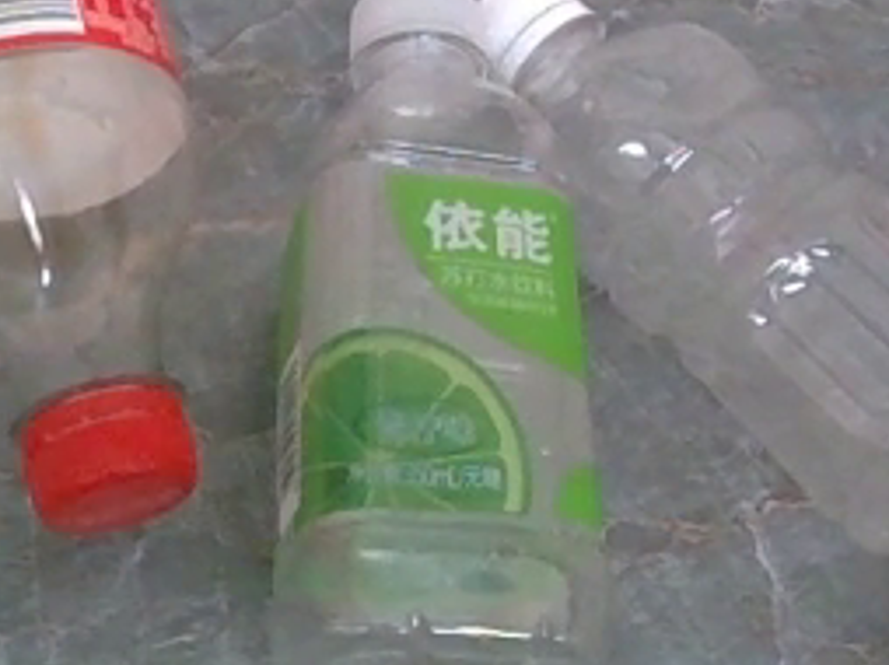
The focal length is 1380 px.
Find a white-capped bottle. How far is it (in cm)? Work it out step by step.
Location: (435, 453)
Edges: (281, 344), (586, 344)
Apparent size = 586 - 281 = 305 px
True size ≈ 5.9 cm
Distance = focal length × true size / apparent size = 1380 × 5.9 / 305 = 26.7 cm
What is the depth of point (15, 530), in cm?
27.0
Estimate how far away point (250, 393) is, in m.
0.300
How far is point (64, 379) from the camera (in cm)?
25.7
